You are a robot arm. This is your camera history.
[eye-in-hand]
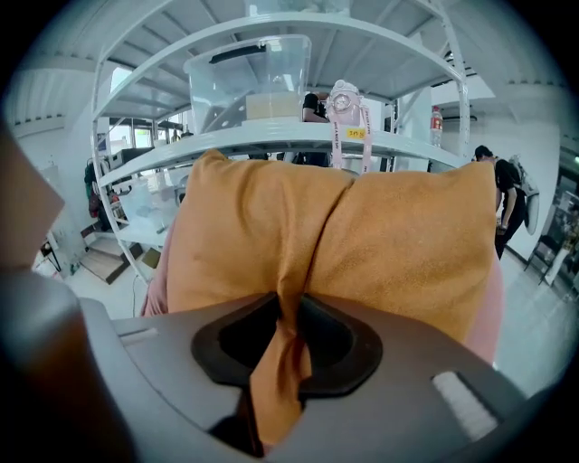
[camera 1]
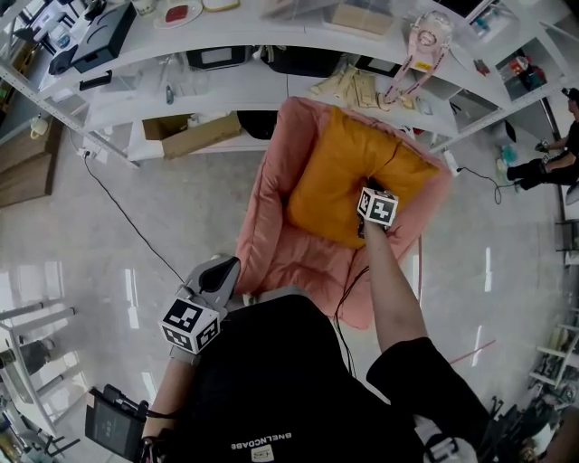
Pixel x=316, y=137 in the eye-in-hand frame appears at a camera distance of 345 mm.
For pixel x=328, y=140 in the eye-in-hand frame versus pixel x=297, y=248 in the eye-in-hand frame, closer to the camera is pixel x=297, y=248 in the eye-in-hand frame.
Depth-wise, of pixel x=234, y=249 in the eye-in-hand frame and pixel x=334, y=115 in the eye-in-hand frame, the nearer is pixel x=234, y=249 in the eye-in-hand frame.
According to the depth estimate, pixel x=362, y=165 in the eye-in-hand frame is 369 mm from the camera.
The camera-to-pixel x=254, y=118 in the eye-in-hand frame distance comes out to 351 mm.
